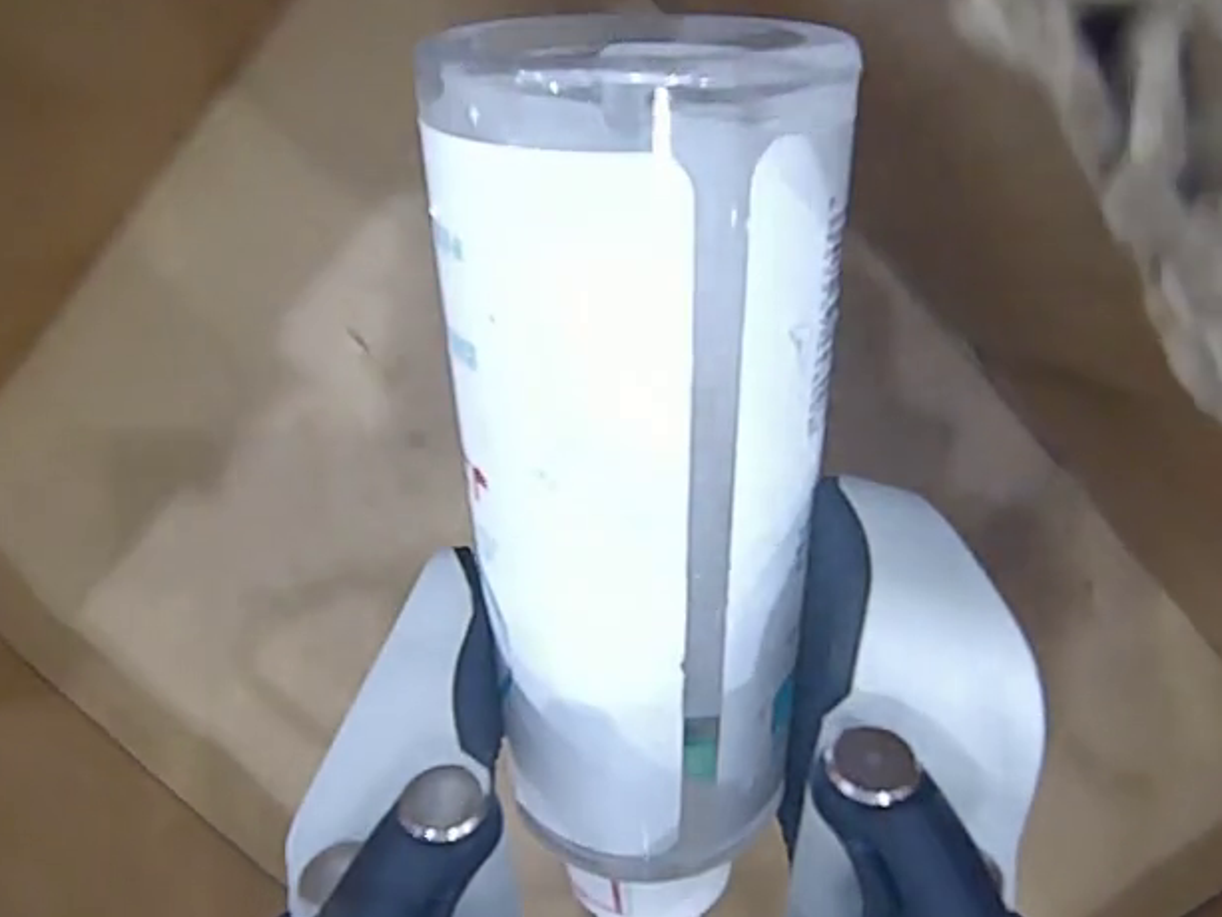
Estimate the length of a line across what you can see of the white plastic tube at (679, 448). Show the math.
Physical span ≈ 3.6 cm
Opposite edges: (463, 448), (820, 448)
Apparent span = 820 - 463 = 357 px
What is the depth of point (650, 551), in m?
0.095
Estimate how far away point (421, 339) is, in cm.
20.8
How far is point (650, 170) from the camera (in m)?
0.076
